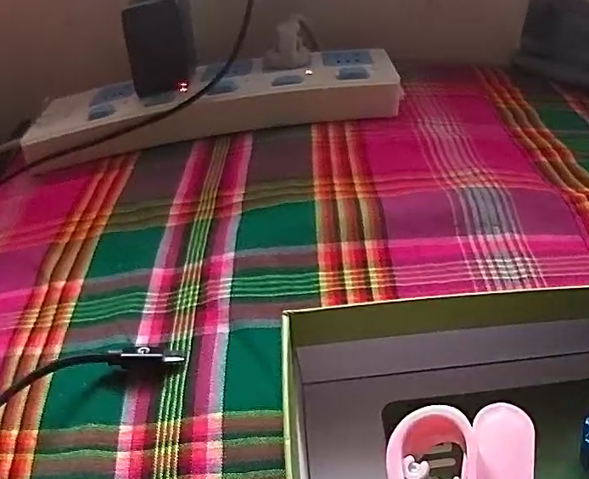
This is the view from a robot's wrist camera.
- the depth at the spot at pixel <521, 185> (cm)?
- That's 25.3 centimeters.
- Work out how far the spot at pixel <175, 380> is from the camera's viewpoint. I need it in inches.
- Maybe 7.1 inches.
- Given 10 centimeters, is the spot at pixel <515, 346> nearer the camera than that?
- nope
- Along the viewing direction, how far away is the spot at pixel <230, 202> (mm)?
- 267 millimeters or so.
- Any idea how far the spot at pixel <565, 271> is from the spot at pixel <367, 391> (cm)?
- Just about 11.0 centimeters.
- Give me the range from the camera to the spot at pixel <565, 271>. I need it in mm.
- 206 millimeters.
